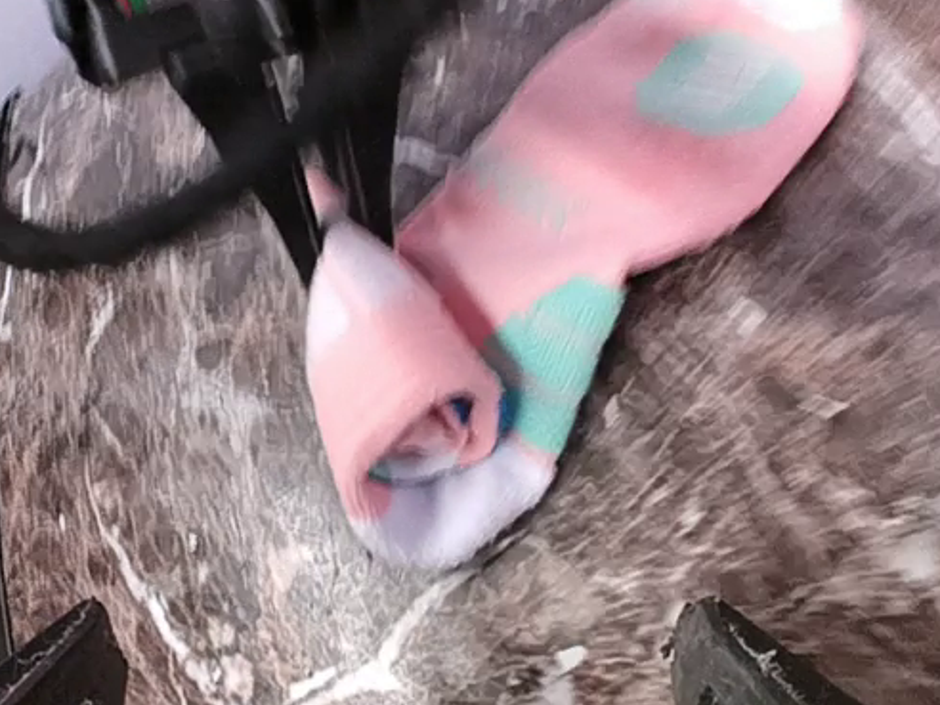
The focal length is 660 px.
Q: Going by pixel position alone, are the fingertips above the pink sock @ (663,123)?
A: no
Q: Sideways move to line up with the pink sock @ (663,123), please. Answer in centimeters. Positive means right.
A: 7.5
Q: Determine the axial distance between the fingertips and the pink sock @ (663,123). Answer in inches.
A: 4.6
